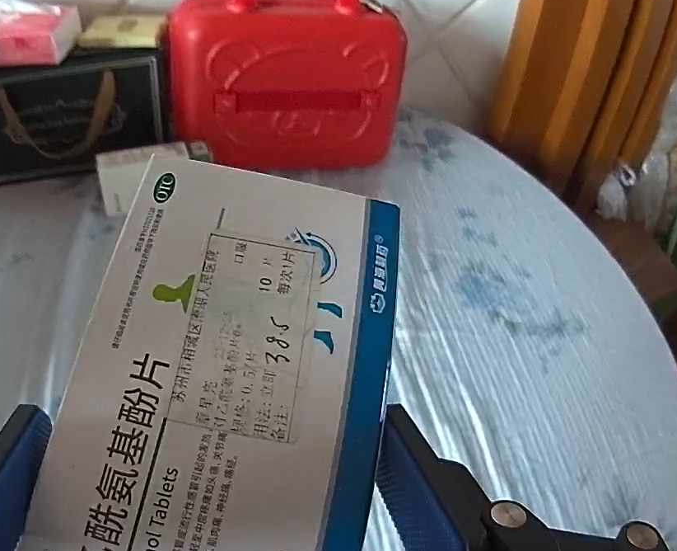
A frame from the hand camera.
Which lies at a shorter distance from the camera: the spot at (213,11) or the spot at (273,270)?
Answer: Going with the spot at (273,270).
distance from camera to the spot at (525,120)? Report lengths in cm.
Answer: The spot at (525,120) sits about 90.9 cm away.
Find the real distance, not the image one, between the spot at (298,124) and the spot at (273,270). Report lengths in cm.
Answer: Best guess: 54.5 cm.
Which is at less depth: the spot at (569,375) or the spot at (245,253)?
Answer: Going with the spot at (245,253).
